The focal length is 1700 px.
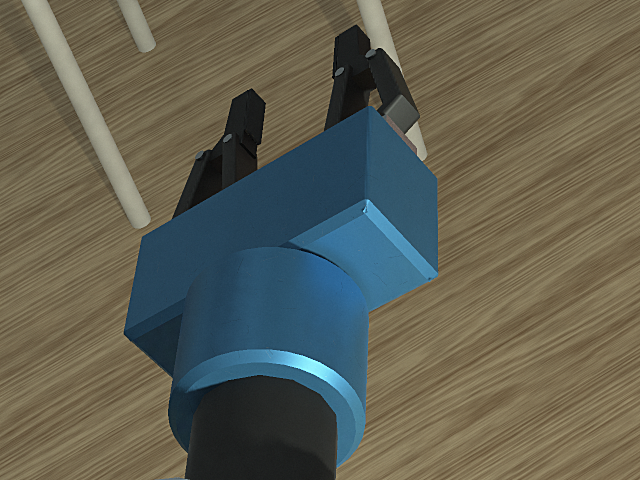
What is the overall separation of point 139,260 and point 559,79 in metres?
1.666

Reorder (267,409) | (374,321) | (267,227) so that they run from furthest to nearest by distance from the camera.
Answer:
(374,321) → (267,227) → (267,409)

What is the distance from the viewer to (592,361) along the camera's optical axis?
1.907 metres

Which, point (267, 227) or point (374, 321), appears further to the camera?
point (374, 321)

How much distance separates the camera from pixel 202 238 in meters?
0.624

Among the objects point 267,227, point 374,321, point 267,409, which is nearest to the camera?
point 267,409

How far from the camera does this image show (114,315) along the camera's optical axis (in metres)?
2.164

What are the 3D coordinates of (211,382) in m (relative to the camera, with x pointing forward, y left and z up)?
(0.548, 0.035, -0.046)

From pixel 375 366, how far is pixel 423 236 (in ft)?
4.597

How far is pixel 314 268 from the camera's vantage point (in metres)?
0.575

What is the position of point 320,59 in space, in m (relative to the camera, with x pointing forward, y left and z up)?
(2.415, -0.001, 0.256)

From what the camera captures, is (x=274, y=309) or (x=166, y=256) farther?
(x=166, y=256)

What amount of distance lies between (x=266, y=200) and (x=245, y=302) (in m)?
0.064

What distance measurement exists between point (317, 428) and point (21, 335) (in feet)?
5.552

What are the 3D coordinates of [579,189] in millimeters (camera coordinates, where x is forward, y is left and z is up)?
(2099, -320, 62)

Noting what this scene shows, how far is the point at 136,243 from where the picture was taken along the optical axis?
2.248 metres

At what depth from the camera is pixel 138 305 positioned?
62.2 cm

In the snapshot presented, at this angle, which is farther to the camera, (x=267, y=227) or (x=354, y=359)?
(x=267, y=227)

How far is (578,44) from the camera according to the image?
2.289 meters

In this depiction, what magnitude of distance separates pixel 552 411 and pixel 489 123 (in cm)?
49.3

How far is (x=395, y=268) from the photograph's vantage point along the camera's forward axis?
58.6cm

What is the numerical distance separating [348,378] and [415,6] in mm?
1933

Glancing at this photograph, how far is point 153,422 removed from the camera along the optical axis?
2.020 meters
